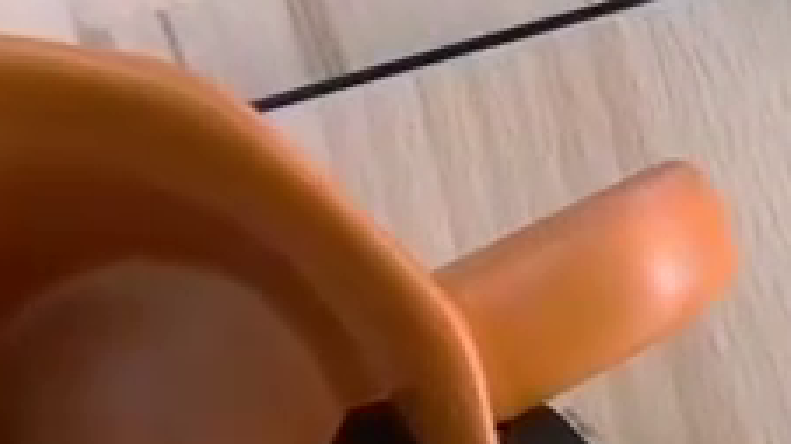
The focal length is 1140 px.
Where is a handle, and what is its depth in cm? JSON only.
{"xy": [603, 277], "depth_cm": 10.2}
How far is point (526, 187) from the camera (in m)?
0.184
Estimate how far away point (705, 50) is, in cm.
18.5
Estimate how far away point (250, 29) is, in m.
0.235
